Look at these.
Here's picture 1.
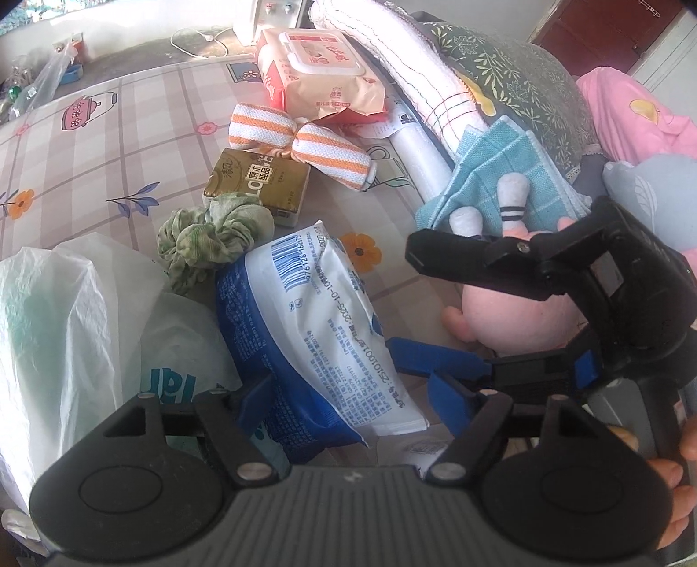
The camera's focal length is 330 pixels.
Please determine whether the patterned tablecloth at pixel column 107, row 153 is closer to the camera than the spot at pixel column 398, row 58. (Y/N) Y
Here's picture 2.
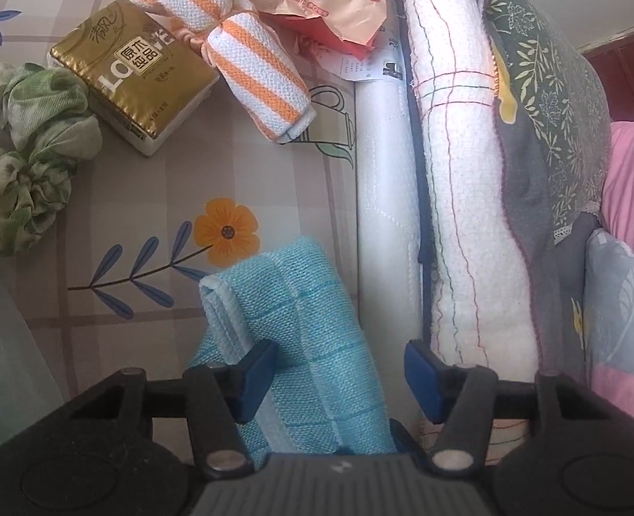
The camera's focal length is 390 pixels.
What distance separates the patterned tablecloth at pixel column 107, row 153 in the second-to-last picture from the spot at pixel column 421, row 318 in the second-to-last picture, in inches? 12.9 inches
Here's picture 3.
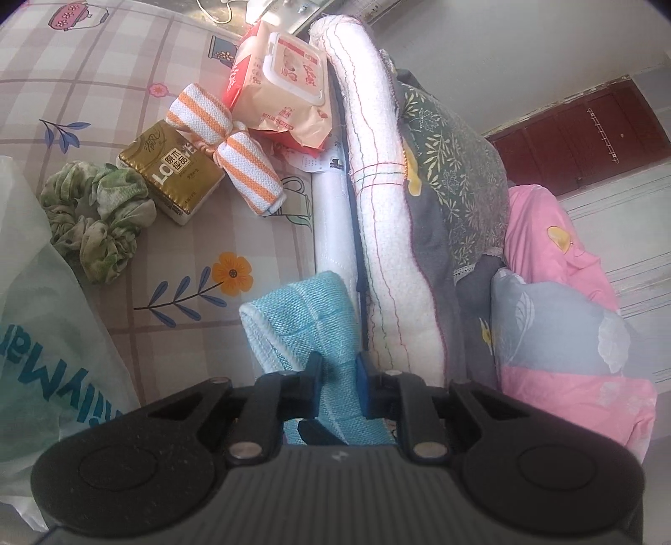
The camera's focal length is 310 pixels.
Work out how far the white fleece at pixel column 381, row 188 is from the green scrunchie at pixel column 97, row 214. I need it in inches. 9.7 inches
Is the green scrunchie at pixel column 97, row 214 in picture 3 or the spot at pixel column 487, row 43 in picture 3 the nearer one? The green scrunchie at pixel column 97, row 214 in picture 3
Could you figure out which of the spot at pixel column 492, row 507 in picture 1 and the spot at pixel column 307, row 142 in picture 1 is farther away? The spot at pixel column 307, row 142 in picture 1
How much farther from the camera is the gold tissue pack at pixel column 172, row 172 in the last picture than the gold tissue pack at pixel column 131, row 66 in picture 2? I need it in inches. 1.8 inches
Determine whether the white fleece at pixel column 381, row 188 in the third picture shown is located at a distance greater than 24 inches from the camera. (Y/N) N
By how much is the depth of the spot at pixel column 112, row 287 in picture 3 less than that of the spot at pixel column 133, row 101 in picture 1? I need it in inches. 4.0 inches
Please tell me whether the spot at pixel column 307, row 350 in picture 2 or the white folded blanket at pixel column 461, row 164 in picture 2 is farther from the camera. The white folded blanket at pixel column 461, row 164 in picture 2
